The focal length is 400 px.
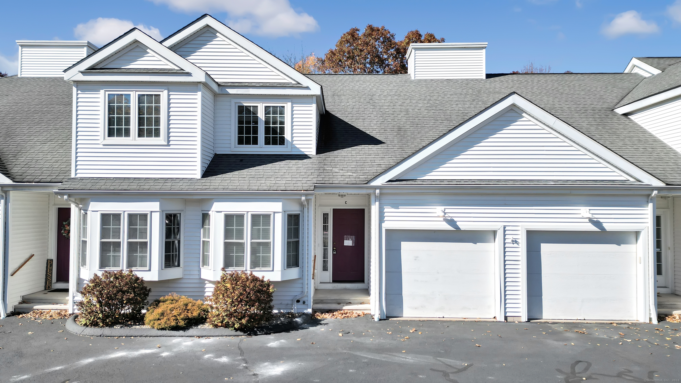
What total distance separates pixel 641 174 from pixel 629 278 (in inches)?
101

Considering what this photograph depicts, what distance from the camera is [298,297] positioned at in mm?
10172

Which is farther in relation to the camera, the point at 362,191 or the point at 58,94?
the point at 58,94

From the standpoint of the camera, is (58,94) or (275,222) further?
(58,94)

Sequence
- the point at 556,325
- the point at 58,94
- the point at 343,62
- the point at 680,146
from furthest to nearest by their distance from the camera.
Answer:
the point at 343,62
the point at 58,94
the point at 680,146
the point at 556,325

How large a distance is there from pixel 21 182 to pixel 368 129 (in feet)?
30.5

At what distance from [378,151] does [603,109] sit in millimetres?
8210

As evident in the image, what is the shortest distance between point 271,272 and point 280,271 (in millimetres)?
227

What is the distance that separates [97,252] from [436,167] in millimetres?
8600

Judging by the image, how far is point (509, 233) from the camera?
9.95 metres

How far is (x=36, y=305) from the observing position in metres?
10.4

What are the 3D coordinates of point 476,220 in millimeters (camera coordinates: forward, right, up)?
(10000, 3387, -730)

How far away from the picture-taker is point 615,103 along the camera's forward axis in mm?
13867

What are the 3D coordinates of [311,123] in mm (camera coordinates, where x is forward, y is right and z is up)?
(11438, -816, 1939)

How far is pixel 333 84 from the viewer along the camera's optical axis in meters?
15.2

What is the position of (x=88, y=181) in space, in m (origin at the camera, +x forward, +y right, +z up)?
(10.03, -6.28, 0.24)

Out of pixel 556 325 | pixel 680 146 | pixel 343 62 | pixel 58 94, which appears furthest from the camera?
pixel 343 62

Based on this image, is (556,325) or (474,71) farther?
(474,71)

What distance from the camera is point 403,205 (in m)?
10.1

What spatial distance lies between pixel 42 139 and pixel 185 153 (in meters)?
4.87

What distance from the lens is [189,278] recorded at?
10180 mm

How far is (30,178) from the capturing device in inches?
399

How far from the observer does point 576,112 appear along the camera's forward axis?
13.4 metres
